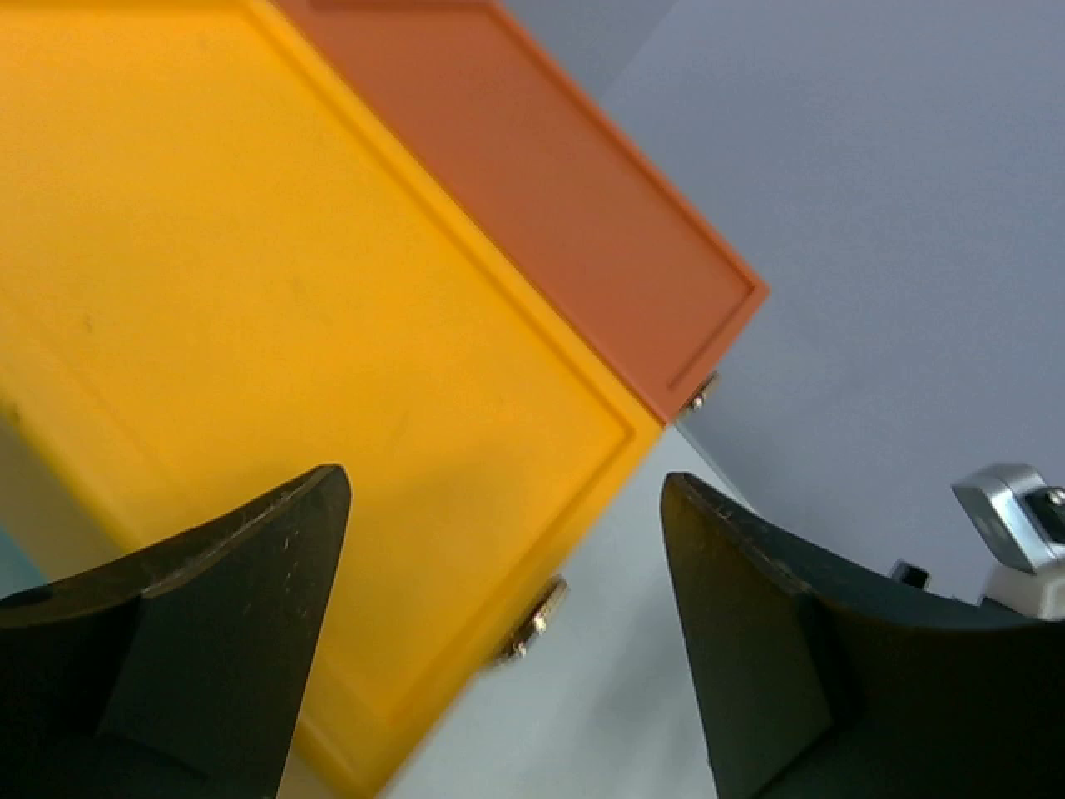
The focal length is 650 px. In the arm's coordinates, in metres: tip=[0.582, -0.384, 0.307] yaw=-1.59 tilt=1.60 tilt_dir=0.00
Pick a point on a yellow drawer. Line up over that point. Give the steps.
Yellow drawer: pixel (250, 298)
Spot straight below the gripper: (422, 556)
Error right in the picture ~ -0.065 m
Error up in the picture ~ 0.065 m
Picture right, in the arm's axes = (cos(yaw), sin(yaw)) = (cos(-1.59), sin(-1.59)) = (-0.019, -1.000)
Picture up, in the arm's axes = (-sin(yaw), cos(yaw)) = (1.000, -0.019)
Move = error right * picture right + error up * picture up = -0.065 * (-0.019, -1.000) + 0.065 * (1.000, -0.019) = (0.066, 0.064) m
Target = tip + move = (0.582, -0.384) + (0.066, 0.064) = (0.648, -0.320) m
Distance to move = sqrt(0.066**2 + 0.064**2) = 0.092 m
Lined up already (within 0.02 m)? 0.092 >= 0.02, so no
